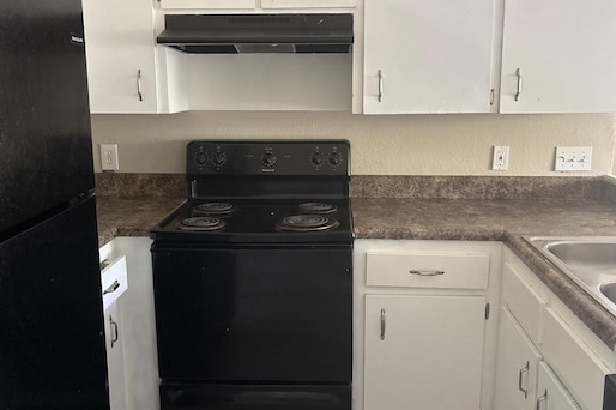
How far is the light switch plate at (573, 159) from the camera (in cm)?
254.3
